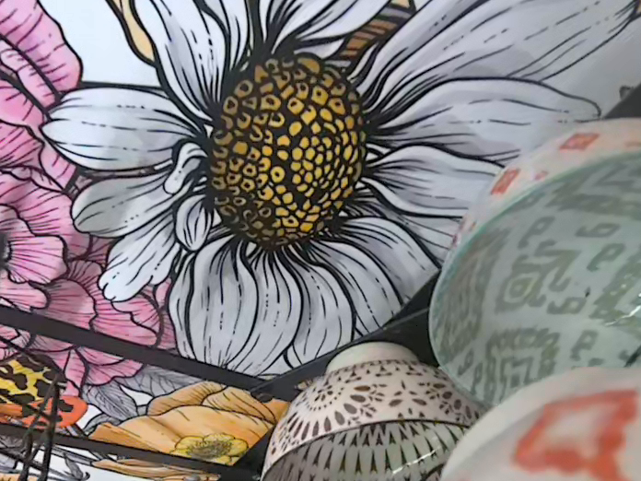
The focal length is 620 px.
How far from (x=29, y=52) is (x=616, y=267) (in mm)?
248

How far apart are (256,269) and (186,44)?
0.131 metres

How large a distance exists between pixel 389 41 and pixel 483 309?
114 mm

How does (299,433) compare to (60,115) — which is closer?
(299,433)

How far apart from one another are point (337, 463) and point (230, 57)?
17.8 cm

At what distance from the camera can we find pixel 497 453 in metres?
0.073

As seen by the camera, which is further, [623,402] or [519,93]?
[519,93]

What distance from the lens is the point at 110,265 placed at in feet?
1.158

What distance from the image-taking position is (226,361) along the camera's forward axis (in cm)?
42.4

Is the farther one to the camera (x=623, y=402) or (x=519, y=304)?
(x=519, y=304)

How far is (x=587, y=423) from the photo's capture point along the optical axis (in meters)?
0.066

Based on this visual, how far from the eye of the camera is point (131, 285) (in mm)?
365

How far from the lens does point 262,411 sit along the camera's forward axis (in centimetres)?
47.4

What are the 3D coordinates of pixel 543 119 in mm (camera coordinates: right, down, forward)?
(111, -53, 314)

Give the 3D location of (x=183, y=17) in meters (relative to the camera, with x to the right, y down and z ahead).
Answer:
(-0.053, -0.079, 0.266)

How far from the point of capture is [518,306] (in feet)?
0.820

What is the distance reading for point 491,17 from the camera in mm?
277

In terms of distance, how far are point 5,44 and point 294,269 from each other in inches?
6.78

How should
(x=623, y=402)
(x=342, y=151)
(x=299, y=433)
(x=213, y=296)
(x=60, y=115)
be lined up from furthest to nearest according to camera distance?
(x=213, y=296), (x=342, y=151), (x=60, y=115), (x=299, y=433), (x=623, y=402)

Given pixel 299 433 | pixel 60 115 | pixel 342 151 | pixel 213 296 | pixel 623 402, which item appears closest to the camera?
pixel 623 402

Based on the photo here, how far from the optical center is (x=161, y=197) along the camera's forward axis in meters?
0.324

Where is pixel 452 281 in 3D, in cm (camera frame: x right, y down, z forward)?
(4.4, 1.4, 20.2)

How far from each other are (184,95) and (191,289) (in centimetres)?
12.1
